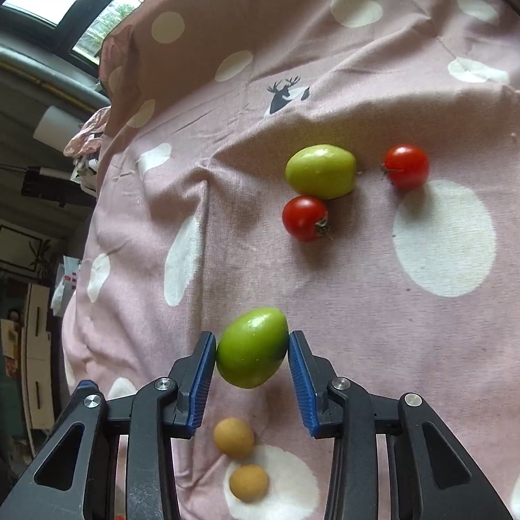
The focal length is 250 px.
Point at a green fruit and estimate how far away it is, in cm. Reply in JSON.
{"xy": [253, 345], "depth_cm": 11.1}
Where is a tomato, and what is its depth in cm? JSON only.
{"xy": [304, 213], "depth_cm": 13.3}
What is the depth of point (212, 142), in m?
0.23
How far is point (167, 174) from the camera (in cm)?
23.9
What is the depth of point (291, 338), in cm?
11.3
